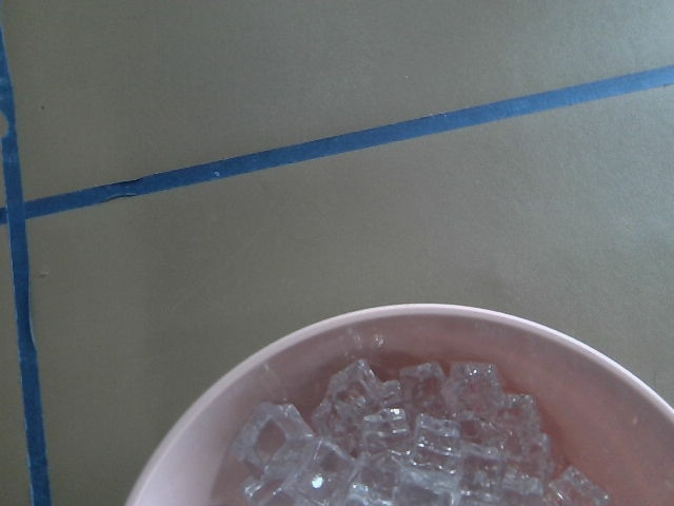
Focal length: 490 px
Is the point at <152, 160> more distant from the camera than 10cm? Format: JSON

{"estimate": true}

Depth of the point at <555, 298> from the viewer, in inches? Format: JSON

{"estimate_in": 9.9}

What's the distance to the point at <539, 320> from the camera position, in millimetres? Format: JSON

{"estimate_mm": 250}

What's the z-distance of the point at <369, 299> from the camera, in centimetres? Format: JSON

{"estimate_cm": 25.6}

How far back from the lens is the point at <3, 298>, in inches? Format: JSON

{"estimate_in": 10.4}

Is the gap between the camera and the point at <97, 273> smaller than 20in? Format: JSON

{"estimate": true}

